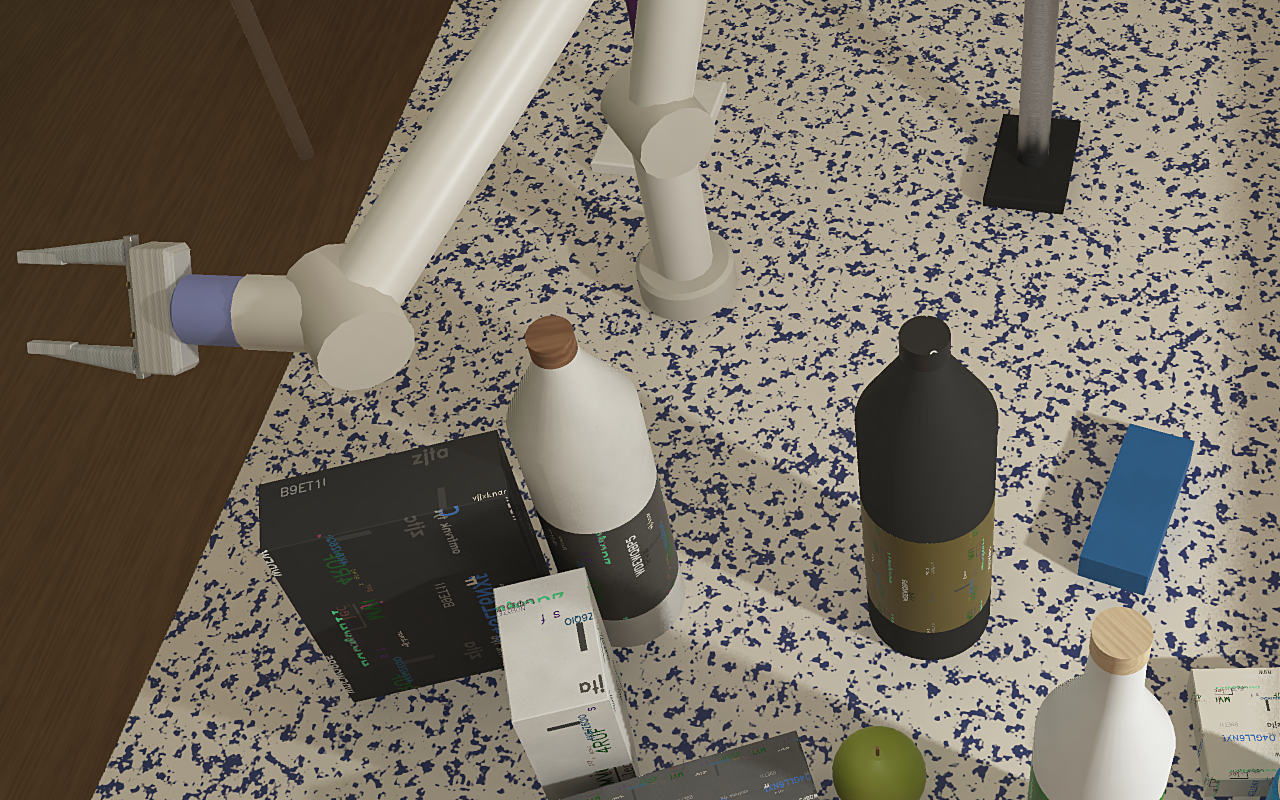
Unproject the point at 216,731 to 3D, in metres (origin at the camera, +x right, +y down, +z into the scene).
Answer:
(-0.318, 0.249, 1.190)

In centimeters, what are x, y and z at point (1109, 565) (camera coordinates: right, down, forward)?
(33.6, 11.8, 113.4)

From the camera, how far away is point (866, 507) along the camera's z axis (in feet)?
3.392

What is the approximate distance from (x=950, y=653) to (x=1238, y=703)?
0.194m

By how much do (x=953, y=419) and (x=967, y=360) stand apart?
0.366 meters

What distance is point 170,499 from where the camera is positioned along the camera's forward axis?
2.305 m

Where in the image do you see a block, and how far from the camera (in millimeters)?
(1136,509), 1159 millimeters

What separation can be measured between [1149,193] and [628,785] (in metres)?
0.713

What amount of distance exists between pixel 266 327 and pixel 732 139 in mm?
620

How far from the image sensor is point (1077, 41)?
4.963ft

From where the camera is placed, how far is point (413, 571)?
106.9 cm

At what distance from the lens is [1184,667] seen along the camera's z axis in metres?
1.105

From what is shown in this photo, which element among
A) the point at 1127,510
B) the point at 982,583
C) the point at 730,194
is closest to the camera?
the point at 982,583

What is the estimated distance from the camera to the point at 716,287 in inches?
53.01

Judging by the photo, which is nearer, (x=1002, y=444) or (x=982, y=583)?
(x=982, y=583)

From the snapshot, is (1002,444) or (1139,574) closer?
(1139,574)

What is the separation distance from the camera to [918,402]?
939 mm

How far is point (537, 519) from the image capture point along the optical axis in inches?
49.82
